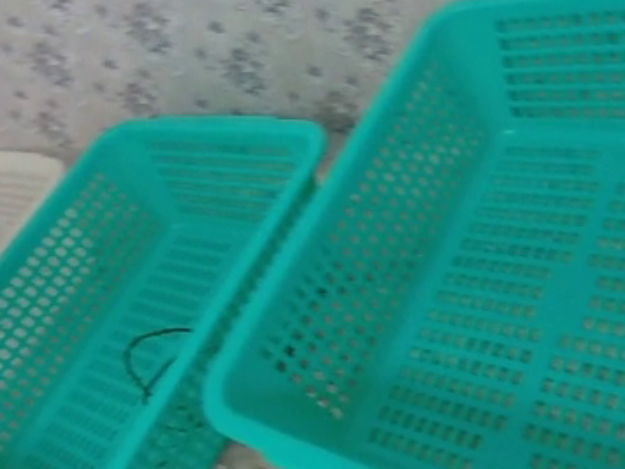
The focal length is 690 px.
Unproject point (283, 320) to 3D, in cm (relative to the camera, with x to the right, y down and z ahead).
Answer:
(-1.7, 5.0, 39.8)

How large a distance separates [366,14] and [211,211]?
21.8cm

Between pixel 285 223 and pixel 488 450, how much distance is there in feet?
0.60

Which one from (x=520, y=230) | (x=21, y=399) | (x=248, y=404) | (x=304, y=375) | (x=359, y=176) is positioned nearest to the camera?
(x=248, y=404)

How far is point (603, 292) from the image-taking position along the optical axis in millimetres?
411

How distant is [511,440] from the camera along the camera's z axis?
378mm

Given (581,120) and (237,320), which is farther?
(581,120)

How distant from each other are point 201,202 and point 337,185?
0.23 meters

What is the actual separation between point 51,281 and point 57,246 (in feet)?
0.10

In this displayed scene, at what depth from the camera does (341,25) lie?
539mm

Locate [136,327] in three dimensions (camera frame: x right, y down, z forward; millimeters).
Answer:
(-152, 81, 589)

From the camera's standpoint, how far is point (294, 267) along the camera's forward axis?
1.317 feet

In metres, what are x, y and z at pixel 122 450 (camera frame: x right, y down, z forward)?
(-0.103, 0.117, 0.365)

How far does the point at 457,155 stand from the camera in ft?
1.67

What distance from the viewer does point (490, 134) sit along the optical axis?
53.1cm

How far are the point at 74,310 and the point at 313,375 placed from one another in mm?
276

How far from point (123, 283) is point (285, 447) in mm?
348

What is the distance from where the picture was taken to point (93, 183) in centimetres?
60.8

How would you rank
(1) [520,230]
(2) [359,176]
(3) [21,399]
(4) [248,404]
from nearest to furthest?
1. (4) [248,404]
2. (2) [359,176]
3. (1) [520,230]
4. (3) [21,399]

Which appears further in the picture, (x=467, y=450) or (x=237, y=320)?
(x=237, y=320)

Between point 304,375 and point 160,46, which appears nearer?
point 304,375

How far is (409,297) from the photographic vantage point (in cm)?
46.7

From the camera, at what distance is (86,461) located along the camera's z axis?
1.686 ft
